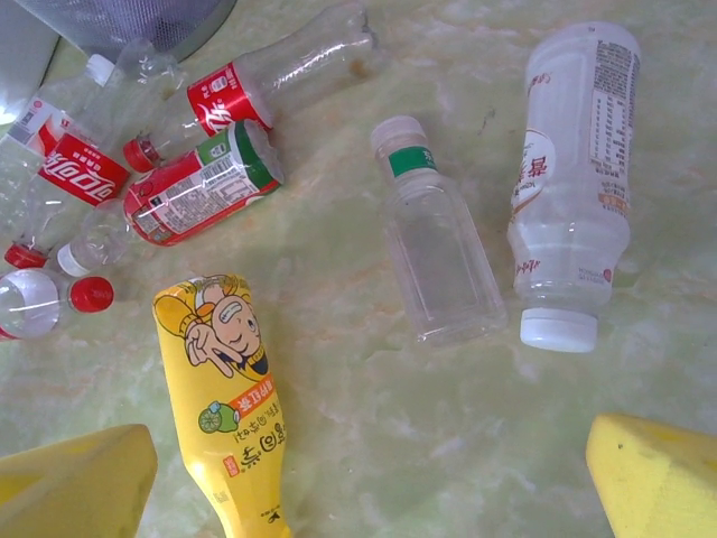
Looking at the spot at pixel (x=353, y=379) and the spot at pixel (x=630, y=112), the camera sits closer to the spot at pixel (x=630, y=112).
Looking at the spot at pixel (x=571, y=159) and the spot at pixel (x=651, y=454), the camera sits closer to the spot at pixel (x=651, y=454).
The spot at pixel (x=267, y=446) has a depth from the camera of twenty-seven centimetres.
